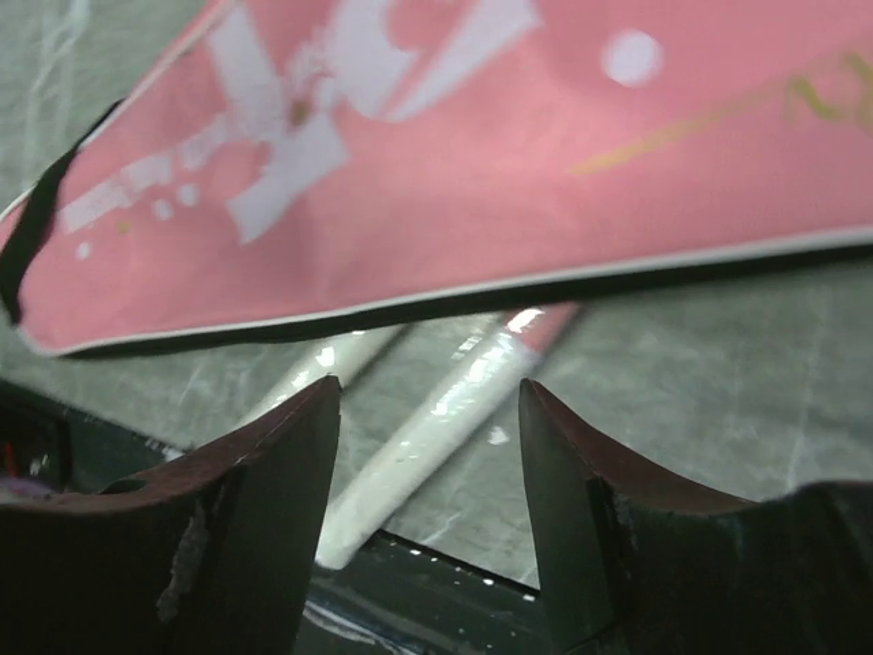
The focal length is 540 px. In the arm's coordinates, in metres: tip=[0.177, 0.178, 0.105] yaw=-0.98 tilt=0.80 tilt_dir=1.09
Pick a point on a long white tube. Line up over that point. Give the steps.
Long white tube: pixel (468, 396)
Going straight down, the gripper lands at: (514, 340)
Gap right in the picture: about -0.019 m
Gap up in the picture: about -0.025 m
Picture right, in the arm's axes = (cos(yaw), sin(yaw)) = (cos(-0.98), sin(-0.98)) = (0.557, -0.830)
Picture up, in the arm's axes = (-sin(yaw), cos(yaw)) = (0.830, 0.557)
Move = gap right * picture right + gap up * picture up = -0.019 * (0.557, -0.830) + (-0.025) * (0.830, 0.557) = (-0.031, 0.002) m
Target = tip + move = (0.177, 0.178) + (-0.031, 0.002) = (0.146, 0.180) m
Length of the move = sqrt((-0.031)^2 + 0.002^2) = 0.031 m
Lined up before the move (within 0.02 m)? 0.031 >= 0.02, so no
